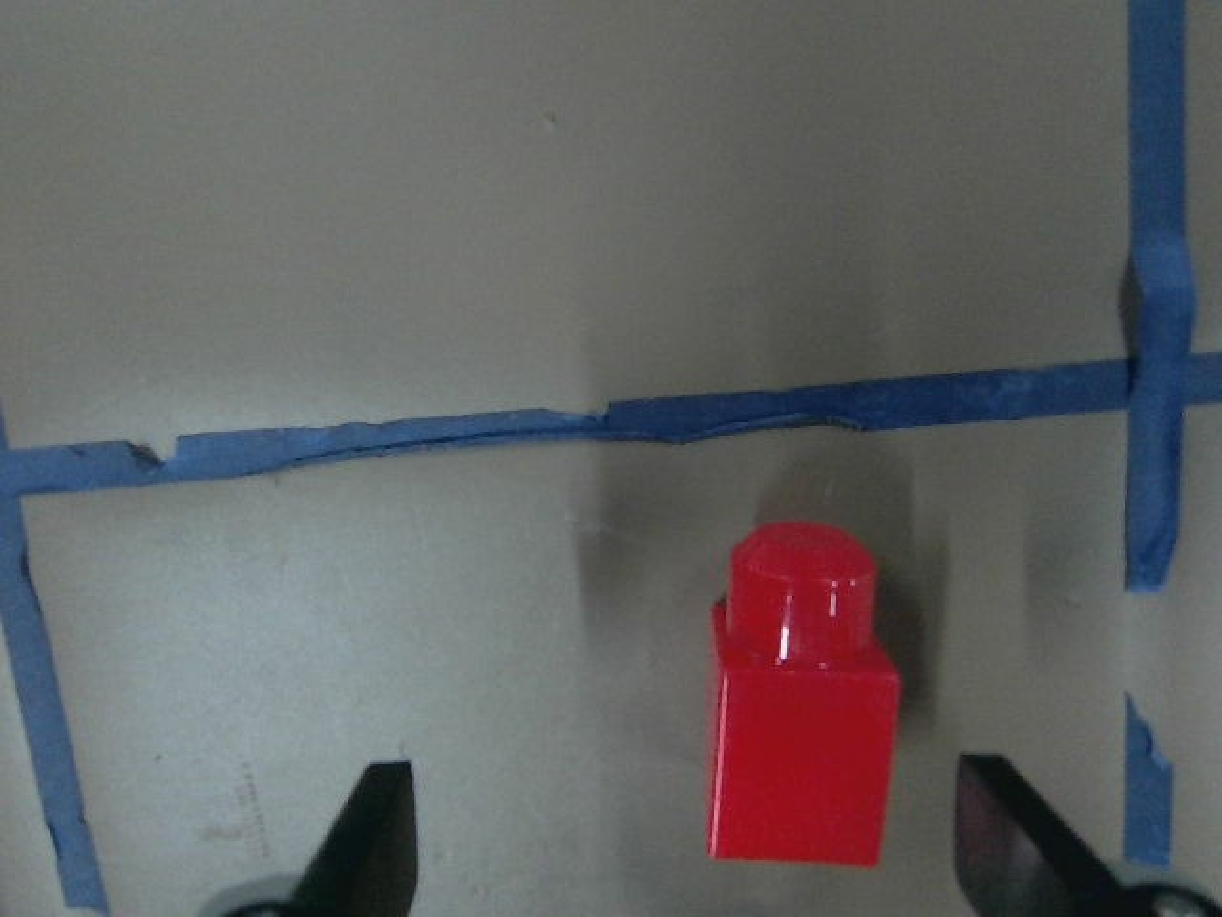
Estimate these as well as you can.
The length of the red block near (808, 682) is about 0.060 m.
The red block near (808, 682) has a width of 0.031 m.
